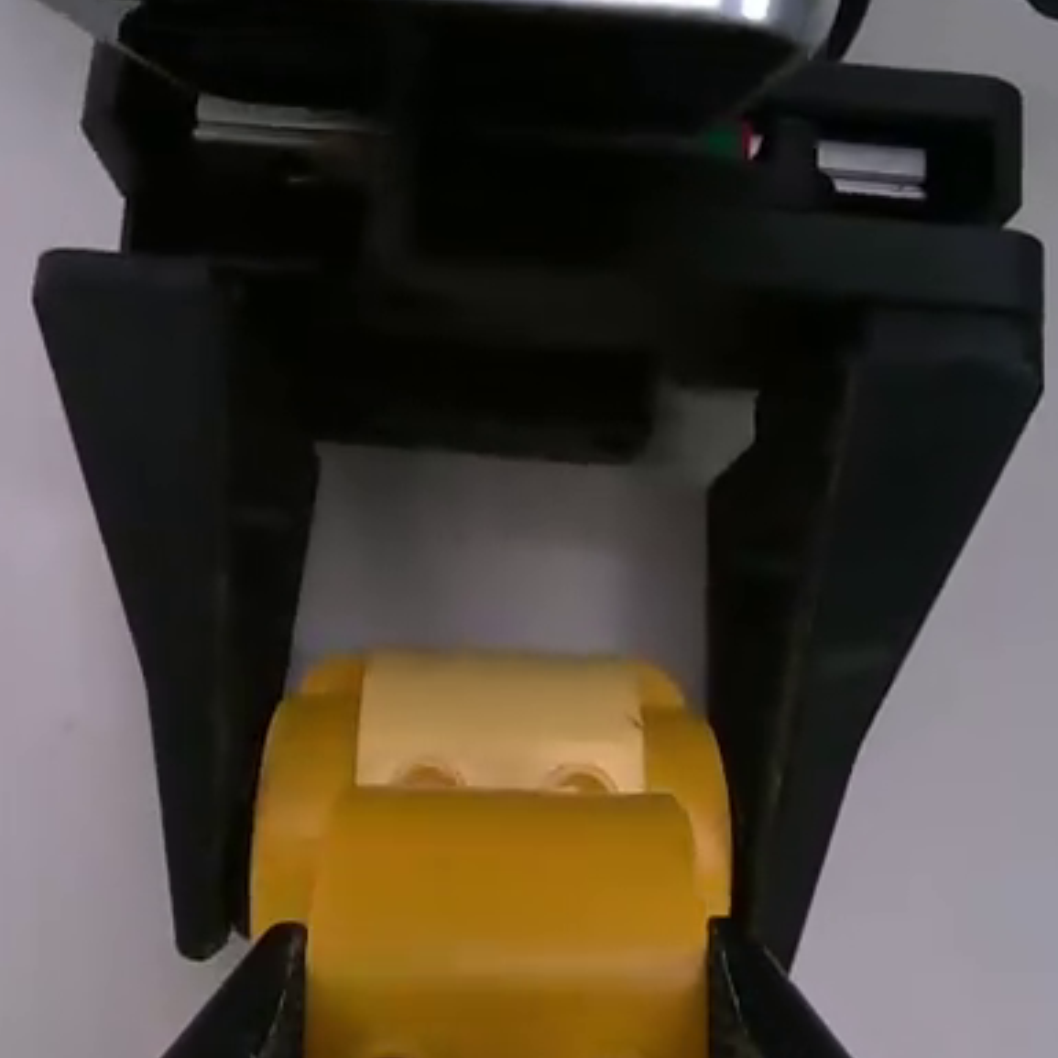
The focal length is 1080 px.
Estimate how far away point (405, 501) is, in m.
0.174
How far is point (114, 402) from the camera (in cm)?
11.1
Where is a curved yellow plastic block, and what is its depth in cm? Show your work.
Pixel: (501, 943)
Opposite edges: (306, 949), (710, 949)
Size in pixels = 710 - 306 = 404 px
True size ~ 3.3 cm
Depth = focal length * true size / size in pixels = 1080 * 3.3 / 404 = 8.8 cm
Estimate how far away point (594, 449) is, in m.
0.169
